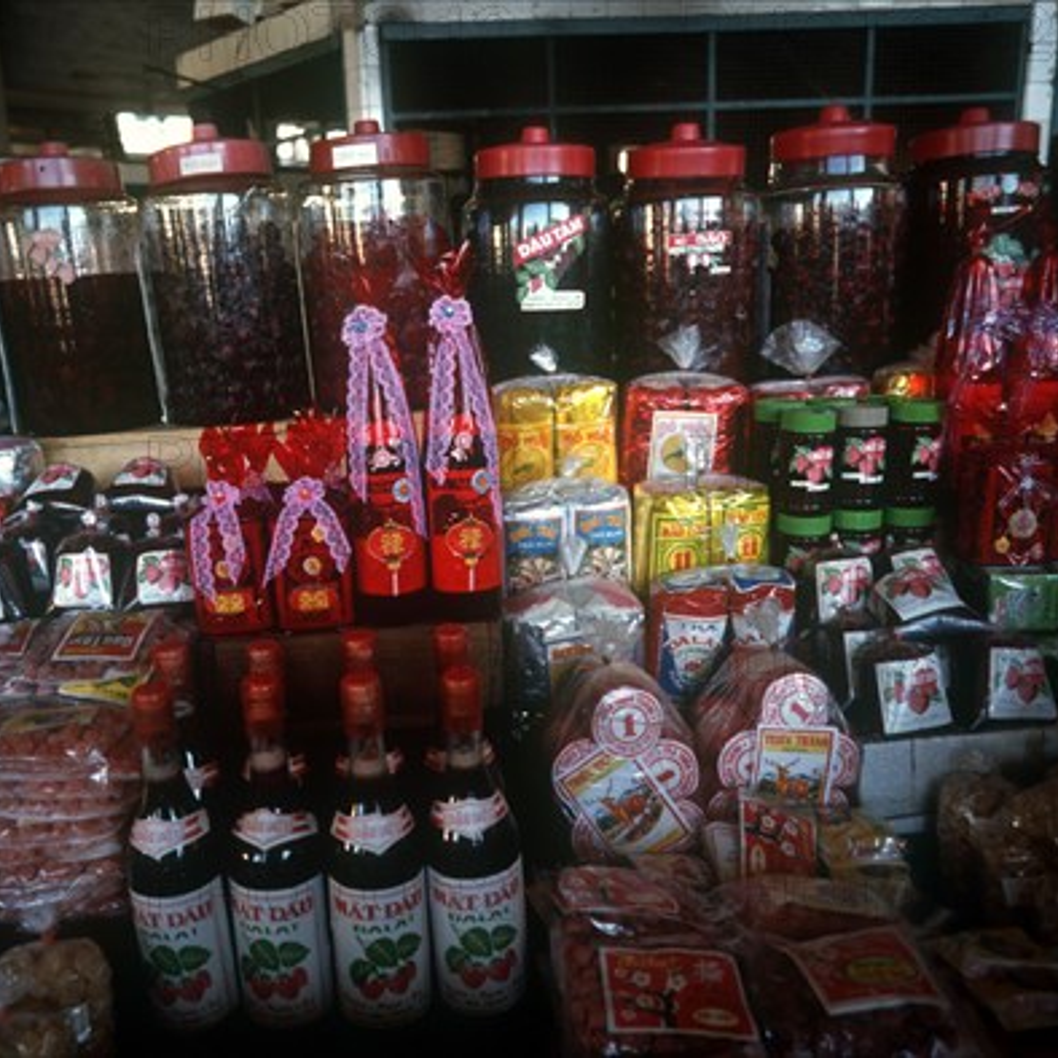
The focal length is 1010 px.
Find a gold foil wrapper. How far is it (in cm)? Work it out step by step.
Location: (696, 524)
Edge pixels: (635, 541), (769, 508)
Apparent size = sqrt((769 - 635)^2 + (541 - 508)^2) = 138 px
Actual size: about 14.7 cm
Depth = focal length * actual size / apparent size = 1010 * 14.7 / 138 = 107.6 cm
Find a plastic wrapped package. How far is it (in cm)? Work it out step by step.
Location: (621, 763)
Edge pixels: (589, 659), (648, 852)
Apparent size = sqrt((648 - 589)^2 + (852 - 659)^2) = 202 px
Actual size: about 18.4 cm
Depth = focal length * actual size / apparent size = 1010 * 18.4 / 202 = 92.0 cm
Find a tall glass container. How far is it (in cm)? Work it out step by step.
Location: (224, 283)
Edge pixels: (202, 124), (240, 420)
Apparent size = sqrt((240 - 202)^2 + (420 - 124)^2) = 298 px
Actual size: about 32.4 cm
Depth = focal length * actual size / apparent size = 1010 * 32.4 / 298 = 109.8 cm
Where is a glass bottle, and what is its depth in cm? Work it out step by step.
Location: (277, 876)
Edge pixels: (261, 672), (288, 1027)
Apparent size = sqrt((288 - 261)^2 + (1027 - 672)^2) = 356 px
Actual size: about 27.2 cm
Depth = focal length * actual size / apparent size = 1010 * 27.2 / 356 = 77.2 cm
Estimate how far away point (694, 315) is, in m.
1.193
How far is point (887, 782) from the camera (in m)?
1.001
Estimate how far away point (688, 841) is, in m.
0.929
